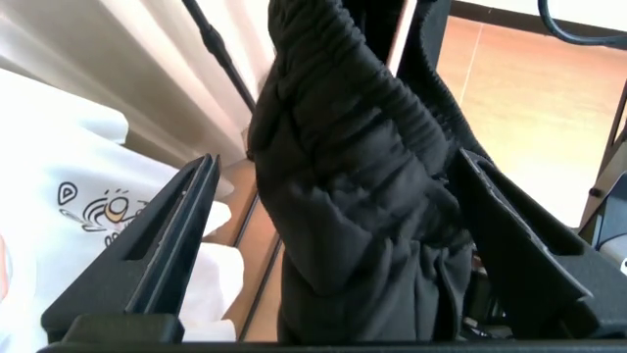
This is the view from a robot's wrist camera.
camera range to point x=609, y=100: 127 centimetres
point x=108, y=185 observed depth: 53 centimetres
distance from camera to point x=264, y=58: 125 centimetres
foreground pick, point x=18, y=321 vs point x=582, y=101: Point x=18, y=321
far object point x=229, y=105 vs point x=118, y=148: Point x=229, y=105
